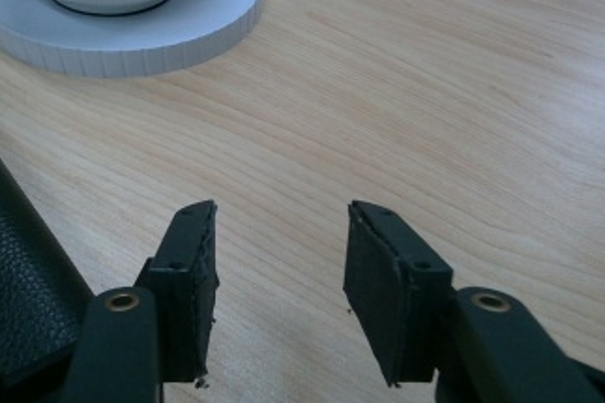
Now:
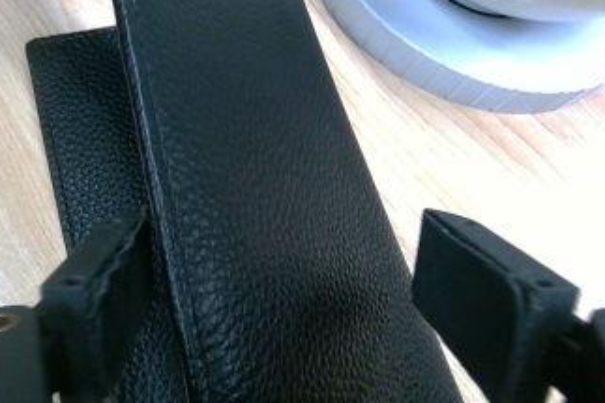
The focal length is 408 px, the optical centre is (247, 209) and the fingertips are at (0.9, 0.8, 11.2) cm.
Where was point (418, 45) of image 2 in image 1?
[73, 45]
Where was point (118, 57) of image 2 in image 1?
out of view
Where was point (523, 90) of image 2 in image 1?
[170, 45]
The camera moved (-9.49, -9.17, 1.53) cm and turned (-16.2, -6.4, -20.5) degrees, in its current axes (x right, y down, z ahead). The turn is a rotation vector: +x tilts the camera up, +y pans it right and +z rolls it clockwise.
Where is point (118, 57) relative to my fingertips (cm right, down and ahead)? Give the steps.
In image 1: out of view, so can't triangulate
Estimated depth ≈ 13.3 cm
Right of the camera = (x - centre x) · depth / focal length = (118 - 247) · 13.3 / 408 = -4.2 cm
Down from the camera = (y - centre y) · depth / focal length = (57 - 209) · 13.3 / 408 = -5.0 cm
From the fingertips = (right, down, depth) - fingertips = (-4.2, -5.0, 13.3) - (0.9, 0.8, 11.2) = (-5.1, -5.8, 2.1) cm
Would the fingertips close on that exact spot? no
